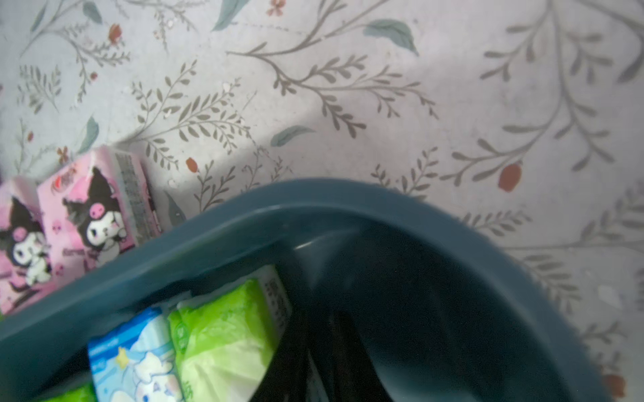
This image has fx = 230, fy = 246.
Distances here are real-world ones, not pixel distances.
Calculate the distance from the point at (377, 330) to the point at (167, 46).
Around 187 millimeters.
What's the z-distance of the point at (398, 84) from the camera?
Around 103 millimeters.
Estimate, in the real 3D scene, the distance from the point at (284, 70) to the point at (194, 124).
Around 61 millimeters.
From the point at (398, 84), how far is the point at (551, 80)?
Around 57 millimeters.
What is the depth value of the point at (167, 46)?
Around 136 millimeters.
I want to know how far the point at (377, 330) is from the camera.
Around 102 millimeters.
